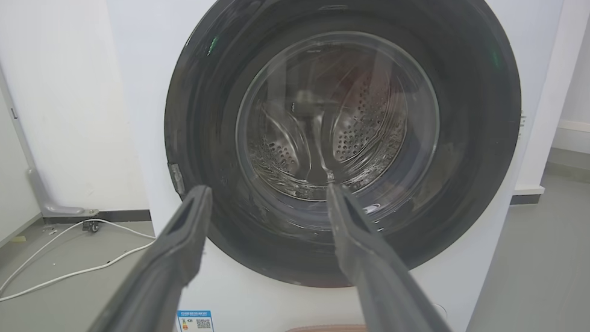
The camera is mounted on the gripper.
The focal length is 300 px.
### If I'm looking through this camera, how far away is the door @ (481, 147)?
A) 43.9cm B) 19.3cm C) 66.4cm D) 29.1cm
A) 43.9cm

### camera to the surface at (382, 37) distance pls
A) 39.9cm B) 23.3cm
A) 39.9cm

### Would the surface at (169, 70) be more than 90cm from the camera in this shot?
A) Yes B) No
B) No

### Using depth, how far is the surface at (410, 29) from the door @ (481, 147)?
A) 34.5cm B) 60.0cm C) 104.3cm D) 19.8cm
D) 19.8cm

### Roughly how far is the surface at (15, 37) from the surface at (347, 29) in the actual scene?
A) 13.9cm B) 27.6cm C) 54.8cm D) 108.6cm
D) 108.6cm

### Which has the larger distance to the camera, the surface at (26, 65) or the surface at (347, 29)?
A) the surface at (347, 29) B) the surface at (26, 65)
B) the surface at (26, 65)

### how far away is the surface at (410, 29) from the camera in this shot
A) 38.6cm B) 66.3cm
A) 38.6cm

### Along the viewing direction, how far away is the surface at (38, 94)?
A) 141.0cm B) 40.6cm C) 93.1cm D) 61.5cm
C) 93.1cm

